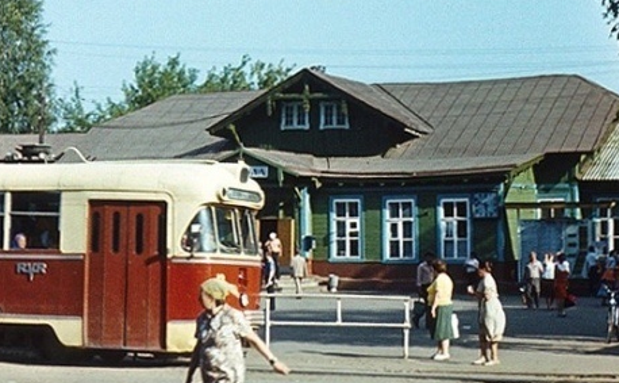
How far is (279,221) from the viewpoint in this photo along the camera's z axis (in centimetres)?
5001

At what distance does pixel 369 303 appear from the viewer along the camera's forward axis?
42.1 m

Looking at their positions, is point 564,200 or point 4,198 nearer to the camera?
point 4,198

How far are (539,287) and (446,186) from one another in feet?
24.8

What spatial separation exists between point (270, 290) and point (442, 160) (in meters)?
13.0

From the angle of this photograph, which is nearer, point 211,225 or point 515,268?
point 211,225

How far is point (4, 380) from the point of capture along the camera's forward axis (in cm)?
2115

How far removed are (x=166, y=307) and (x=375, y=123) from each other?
30.3 m

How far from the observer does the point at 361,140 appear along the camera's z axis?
5240cm

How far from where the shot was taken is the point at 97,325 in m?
23.1

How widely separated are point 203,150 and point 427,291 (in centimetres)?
3183

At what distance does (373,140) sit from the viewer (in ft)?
172

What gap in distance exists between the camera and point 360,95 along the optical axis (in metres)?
52.2

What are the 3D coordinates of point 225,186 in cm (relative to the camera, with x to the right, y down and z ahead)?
(-132, -9, 2344)

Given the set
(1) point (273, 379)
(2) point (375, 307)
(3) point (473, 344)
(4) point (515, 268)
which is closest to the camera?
(1) point (273, 379)

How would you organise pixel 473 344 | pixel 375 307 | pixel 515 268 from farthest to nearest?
pixel 515 268, pixel 375 307, pixel 473 344

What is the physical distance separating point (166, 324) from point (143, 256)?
1.14 meters

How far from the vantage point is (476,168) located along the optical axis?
47.0 meters

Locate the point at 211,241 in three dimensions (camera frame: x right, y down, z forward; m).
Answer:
(-1.51, 0.77, 23.08)

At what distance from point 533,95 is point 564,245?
9.06 meters

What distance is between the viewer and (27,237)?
23.9 meters

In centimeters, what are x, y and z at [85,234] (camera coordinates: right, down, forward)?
(-348, 67, 2334)

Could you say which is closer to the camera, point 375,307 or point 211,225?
point 211,225
